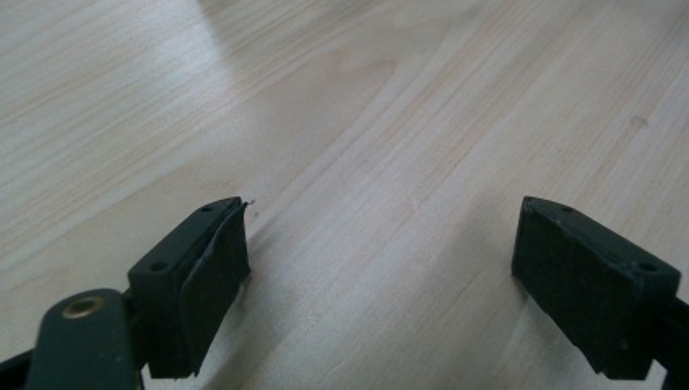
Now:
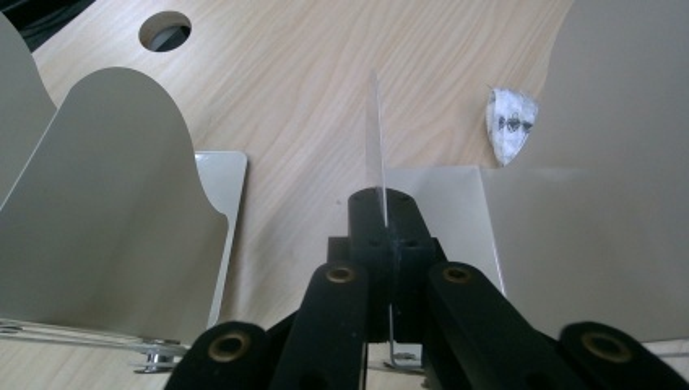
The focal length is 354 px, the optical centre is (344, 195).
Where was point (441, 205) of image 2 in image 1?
out of view
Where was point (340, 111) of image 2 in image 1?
out of view
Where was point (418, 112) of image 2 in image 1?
out of view
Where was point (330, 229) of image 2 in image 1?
out of view
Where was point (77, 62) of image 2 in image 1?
out of view
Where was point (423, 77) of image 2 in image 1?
out of view
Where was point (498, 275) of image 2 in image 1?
out of view
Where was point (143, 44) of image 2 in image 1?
out of view
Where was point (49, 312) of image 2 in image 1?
out of view
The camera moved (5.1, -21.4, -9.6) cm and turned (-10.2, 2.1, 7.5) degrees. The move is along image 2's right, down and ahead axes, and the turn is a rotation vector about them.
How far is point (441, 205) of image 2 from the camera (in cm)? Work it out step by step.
Same point in image 1: out of view, so can't triangulate
Estimated depth ~ 27.1 cm
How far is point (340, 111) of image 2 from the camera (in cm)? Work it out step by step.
Same point in image 1: out of view, so can't triangulate
Estimated depth ~ 29.9 cm
